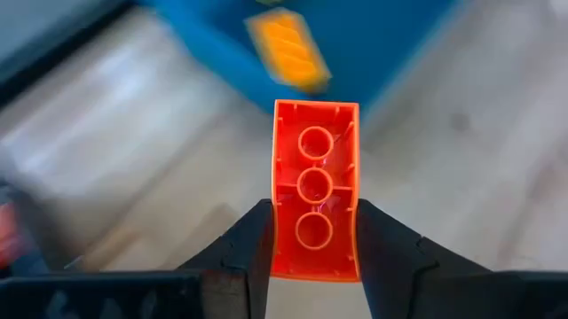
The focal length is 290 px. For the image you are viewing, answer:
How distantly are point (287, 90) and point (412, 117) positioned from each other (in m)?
0.111

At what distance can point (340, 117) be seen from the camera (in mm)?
110

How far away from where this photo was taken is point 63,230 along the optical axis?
0.197 meters

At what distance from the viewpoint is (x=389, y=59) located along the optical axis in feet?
0.775

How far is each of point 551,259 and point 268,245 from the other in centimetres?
20.4

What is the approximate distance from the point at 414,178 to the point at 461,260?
0.150 meters

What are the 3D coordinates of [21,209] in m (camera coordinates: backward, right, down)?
(-0.168, -0.157, 0.028)

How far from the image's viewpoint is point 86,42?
0.247 metres

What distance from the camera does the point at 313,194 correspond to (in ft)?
0.344

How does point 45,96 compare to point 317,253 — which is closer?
point 317,253

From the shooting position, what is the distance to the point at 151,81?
235mm

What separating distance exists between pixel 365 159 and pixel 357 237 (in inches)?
4.83

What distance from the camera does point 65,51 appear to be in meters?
0.240

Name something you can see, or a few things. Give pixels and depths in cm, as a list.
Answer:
- red block (314, 203): 9.7 cm

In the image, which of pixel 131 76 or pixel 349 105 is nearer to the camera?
pixel 349 105

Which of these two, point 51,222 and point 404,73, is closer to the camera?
point 51,222

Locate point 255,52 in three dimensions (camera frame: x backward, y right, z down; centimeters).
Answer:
(-24.1, -2.6, -9.2)

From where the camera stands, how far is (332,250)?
0.100m
